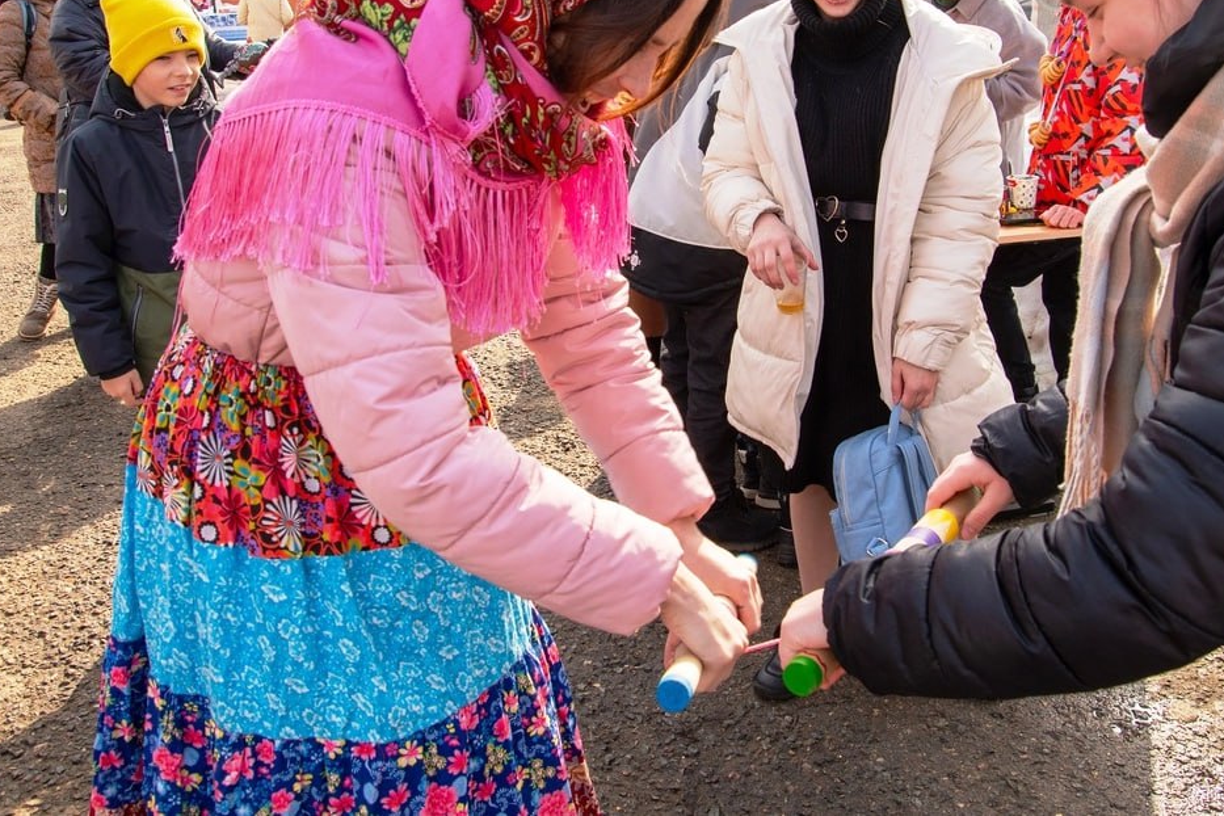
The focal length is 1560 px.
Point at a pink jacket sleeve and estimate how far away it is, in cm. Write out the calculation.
Location: (454, 461)
Opposite edges: (289, 270), (646, 619)
Apparent size = sqrt((646 - 289)**2 + (619 - 270)**2) = 499 px
Real size ~ 44.3 cm
Depth = focal length * real size / apparent size = 1560 * 44.3 / 499 = 138.5 cm
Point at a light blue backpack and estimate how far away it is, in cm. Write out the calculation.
Location: (880, 487)
Opposite edges: (850, 562), (913, 412)
Apparent size = sqrt((913 - 850)**2 + (562 - 412)**2) = 163 px
Real size ~ 24.4 cm
Depth = focal length * real size / apparent size = 1560 * 24.4 / 163 = 233.5 cm
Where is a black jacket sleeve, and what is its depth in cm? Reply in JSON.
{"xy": [1198, 458], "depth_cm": 116.8}
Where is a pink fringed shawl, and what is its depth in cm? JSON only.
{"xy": [444, 84], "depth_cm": 140.6}
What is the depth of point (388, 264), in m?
1.376
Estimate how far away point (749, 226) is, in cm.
248.5
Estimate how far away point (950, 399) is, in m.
2.450
